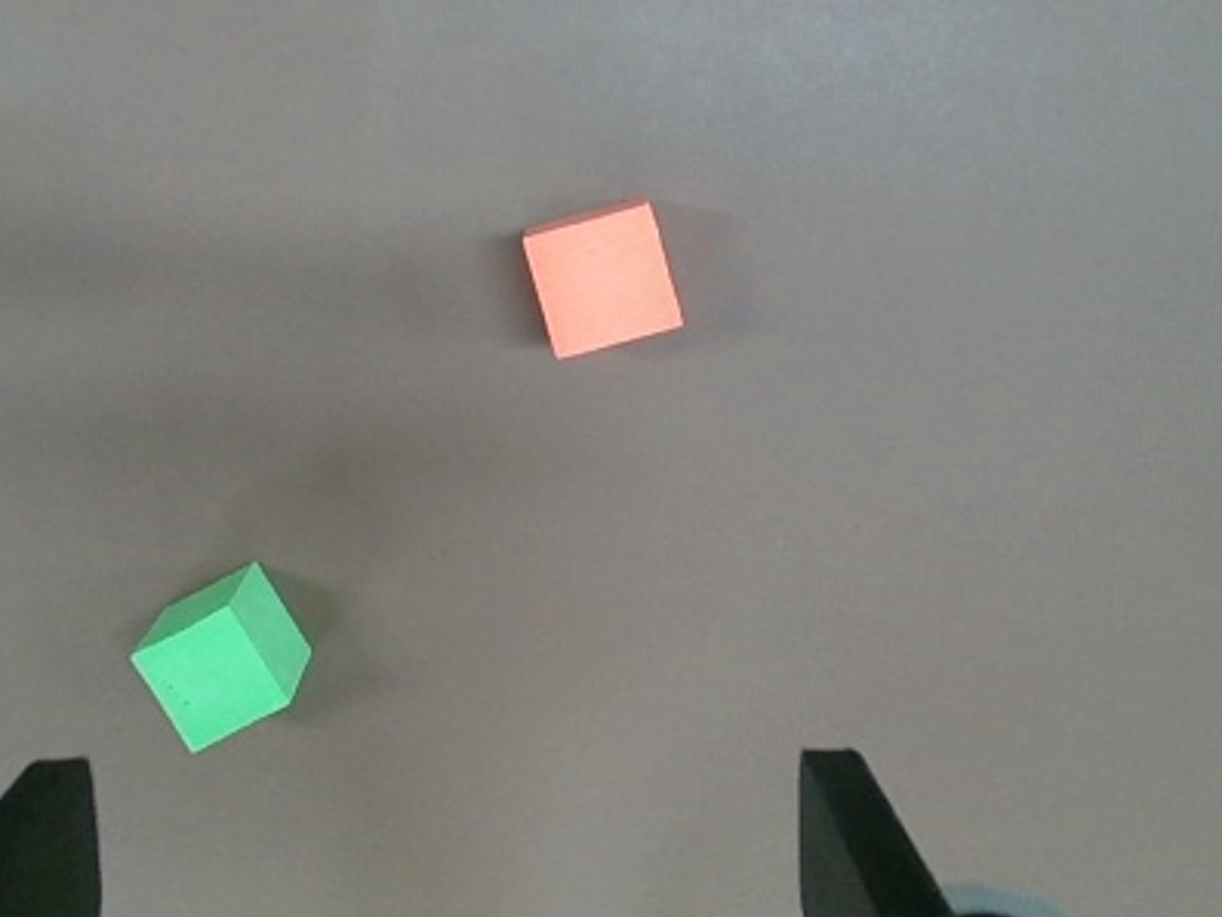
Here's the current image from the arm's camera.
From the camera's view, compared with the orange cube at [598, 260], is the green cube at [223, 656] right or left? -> left
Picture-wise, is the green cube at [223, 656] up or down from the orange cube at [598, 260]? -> down
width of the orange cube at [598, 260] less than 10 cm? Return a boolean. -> true
